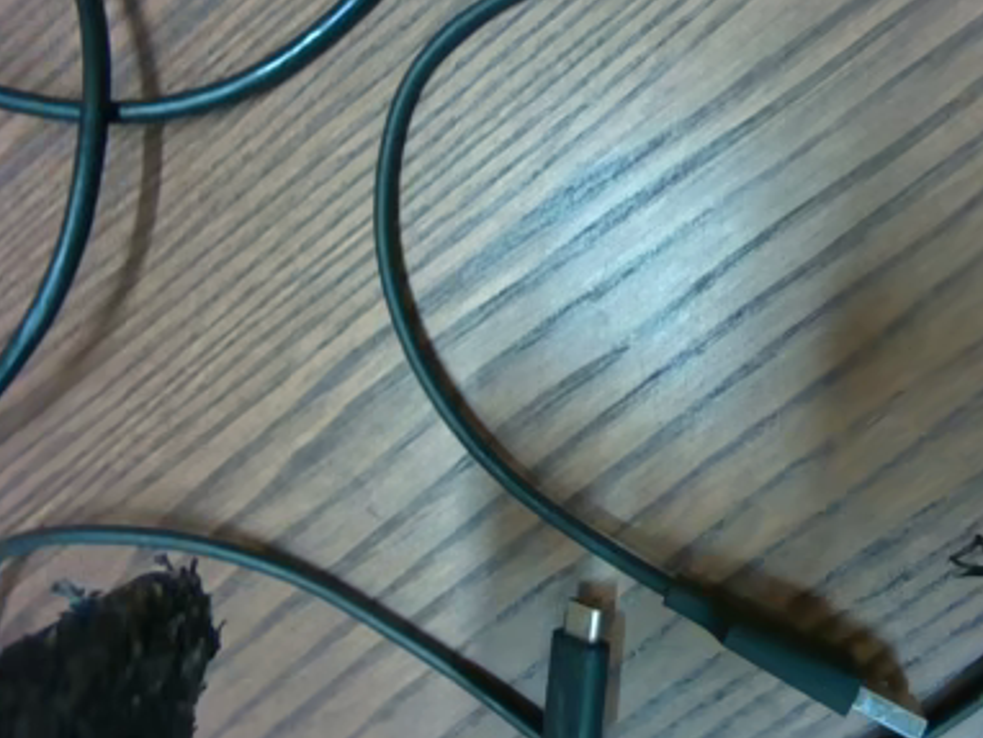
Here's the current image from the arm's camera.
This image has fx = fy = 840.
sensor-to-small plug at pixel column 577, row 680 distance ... 15.3cm
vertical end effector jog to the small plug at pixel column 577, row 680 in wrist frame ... down 5.3cm
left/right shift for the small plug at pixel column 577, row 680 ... left 0.7cm
